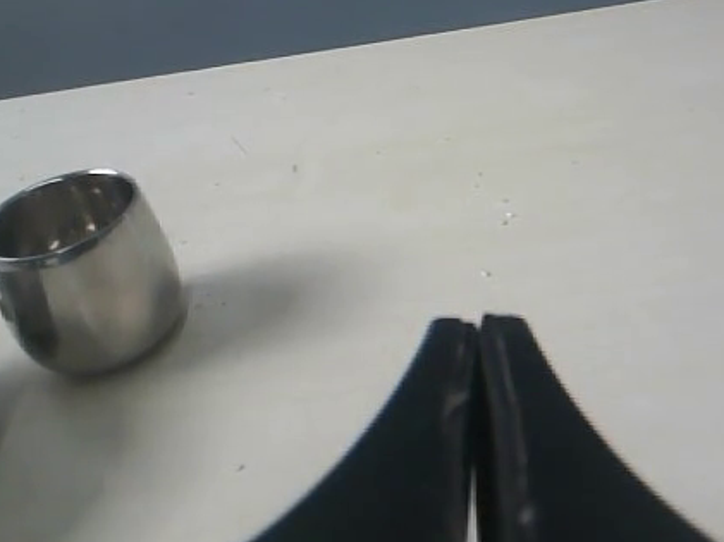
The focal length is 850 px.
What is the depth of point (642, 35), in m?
0.64
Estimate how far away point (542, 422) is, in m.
0.09
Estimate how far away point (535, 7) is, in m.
0.96
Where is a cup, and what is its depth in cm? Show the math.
Location: (57, 229)
Edge pixels: (39, 184), (128, 363)
Span in the image = sqrt((128 - 39)^2 + (363 - 184)^2) = 200 px
Real span ≈ 9.3 cm
Distance = focal length * real span / span in the image = 850 * 9.3 / 200 = 39.5 cm
